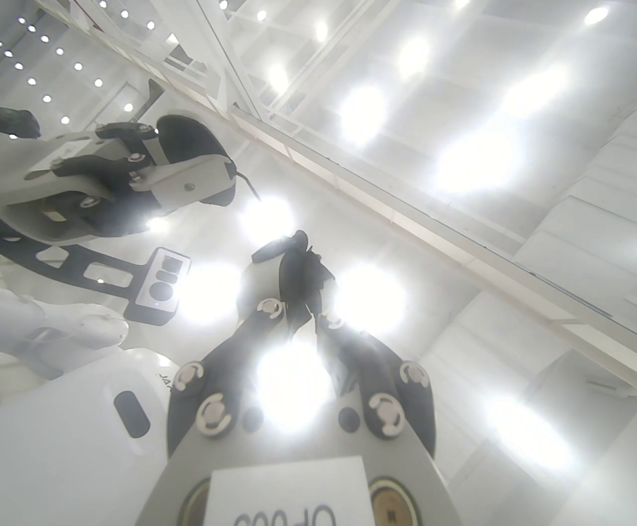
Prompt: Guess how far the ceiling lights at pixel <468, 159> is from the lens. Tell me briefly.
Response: Roughly 14 feet.

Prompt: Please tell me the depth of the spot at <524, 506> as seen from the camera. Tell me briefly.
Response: Somewhere near 12 feet.

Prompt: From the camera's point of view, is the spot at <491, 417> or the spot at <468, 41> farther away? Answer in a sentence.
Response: It would be the spot at <491, 417>.

